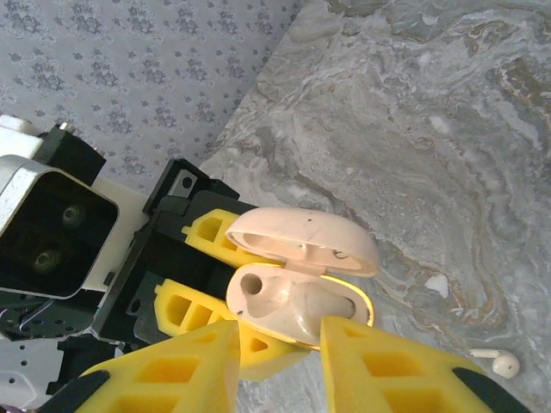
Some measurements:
Compute the offset of the earbud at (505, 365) from the fingertips (where they meet when closed) in the camera frame, x forward, y left, z up, in inches.
=> (5.7, -6.4, -3.1)
